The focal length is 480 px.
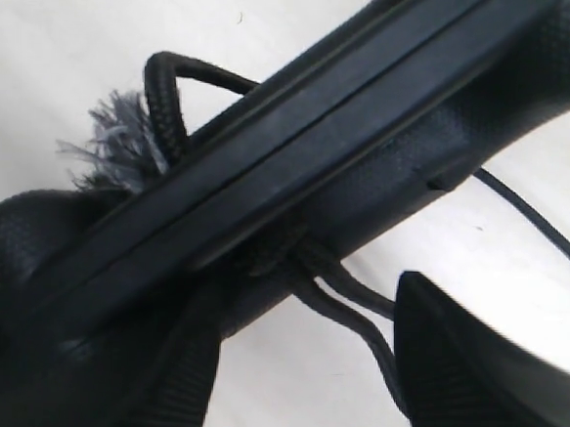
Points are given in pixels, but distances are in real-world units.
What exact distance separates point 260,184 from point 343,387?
0.873 ft

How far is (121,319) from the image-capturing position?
9.2cm

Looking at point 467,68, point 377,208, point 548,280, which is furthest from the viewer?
point 548,280

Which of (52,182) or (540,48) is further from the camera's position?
(52,182)

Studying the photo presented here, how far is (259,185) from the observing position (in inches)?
3.28

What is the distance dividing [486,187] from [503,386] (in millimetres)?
261

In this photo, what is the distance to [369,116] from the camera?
0.080 m

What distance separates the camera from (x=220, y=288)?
0.114 m

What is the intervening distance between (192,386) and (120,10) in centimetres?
29.7

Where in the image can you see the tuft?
(118, 142)

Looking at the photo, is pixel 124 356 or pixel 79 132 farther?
pixel 79 132

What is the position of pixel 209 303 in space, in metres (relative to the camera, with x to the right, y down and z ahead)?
(-0.016, 0.019, 0.103)

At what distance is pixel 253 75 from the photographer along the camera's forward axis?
0.311m

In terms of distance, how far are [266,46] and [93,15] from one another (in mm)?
118

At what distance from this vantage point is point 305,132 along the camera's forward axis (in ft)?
0.266

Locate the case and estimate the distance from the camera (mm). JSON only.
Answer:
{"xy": [372, 127], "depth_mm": 80}

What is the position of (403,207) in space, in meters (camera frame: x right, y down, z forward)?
(0.028, -0.001, 0.112)

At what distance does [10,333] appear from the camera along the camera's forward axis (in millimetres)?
91

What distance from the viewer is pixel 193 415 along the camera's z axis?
0.094m
